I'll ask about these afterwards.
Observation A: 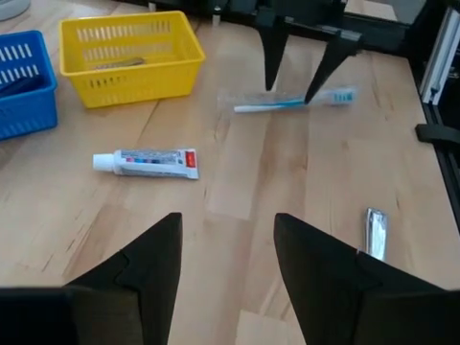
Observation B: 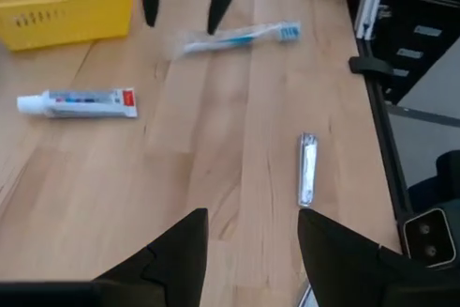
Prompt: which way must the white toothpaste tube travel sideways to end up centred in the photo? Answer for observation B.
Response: Right

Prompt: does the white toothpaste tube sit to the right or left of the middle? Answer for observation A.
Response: Left

